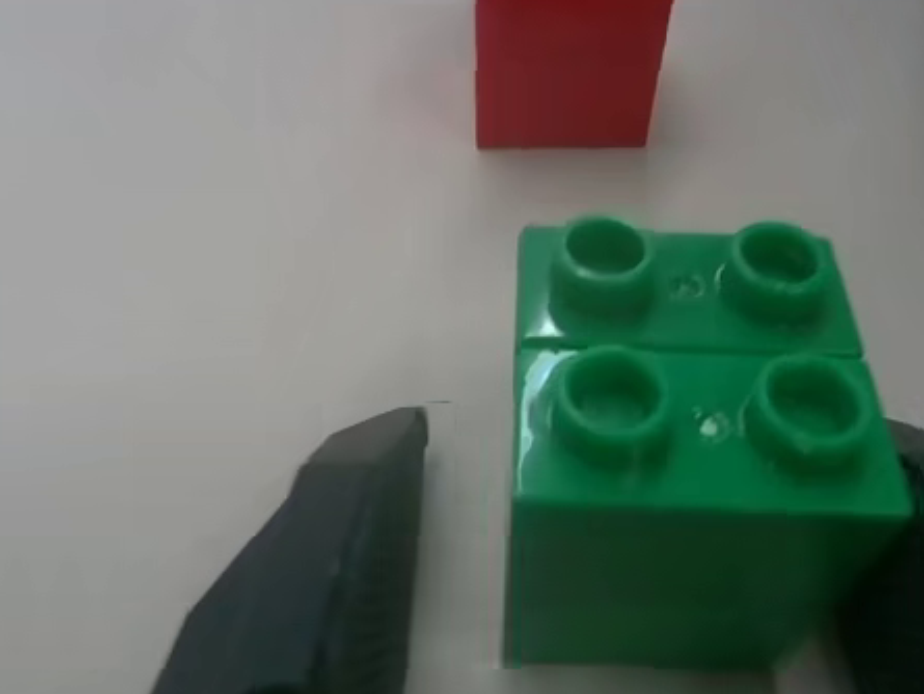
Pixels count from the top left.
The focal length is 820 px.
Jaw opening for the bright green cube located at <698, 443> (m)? 0.032 meters.
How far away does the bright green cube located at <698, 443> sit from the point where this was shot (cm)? 7.1 centimeters.
